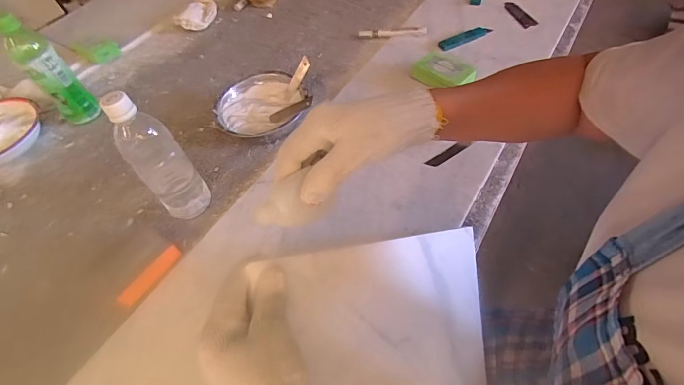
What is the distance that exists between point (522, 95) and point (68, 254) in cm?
60.6

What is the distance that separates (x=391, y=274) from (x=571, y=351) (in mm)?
174

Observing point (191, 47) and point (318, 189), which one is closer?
point (318, 189)

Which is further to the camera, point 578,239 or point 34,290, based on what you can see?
point 578,239

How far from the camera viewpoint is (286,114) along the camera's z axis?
0.62 metres

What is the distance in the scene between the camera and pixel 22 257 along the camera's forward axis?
1.729ft

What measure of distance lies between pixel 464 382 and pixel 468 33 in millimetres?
636

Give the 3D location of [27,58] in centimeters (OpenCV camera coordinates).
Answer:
(-51.3, -21.8, 60.3)

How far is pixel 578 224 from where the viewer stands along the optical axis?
1318mm

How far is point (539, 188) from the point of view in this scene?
1.32m

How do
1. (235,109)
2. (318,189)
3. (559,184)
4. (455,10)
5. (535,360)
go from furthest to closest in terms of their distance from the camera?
(559,184), (455,10), (235,109), (535,360), (318,189)

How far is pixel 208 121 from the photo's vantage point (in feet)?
2.21

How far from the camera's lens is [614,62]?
31.9cm

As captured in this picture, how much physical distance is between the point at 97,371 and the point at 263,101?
1.514ft

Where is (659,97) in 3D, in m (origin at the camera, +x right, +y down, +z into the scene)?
(0.222, -0.066, 0.258)

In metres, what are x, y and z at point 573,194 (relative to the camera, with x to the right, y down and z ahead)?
(0.815, 0.006, 1.300)

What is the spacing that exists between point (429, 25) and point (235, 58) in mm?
414

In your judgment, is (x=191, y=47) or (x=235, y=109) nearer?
(x=235, y=109)

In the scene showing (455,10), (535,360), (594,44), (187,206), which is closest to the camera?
(535,360)

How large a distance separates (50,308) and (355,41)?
70.0 cm

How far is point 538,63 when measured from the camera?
37.2 cm

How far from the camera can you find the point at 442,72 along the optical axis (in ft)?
2.12

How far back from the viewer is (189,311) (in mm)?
467
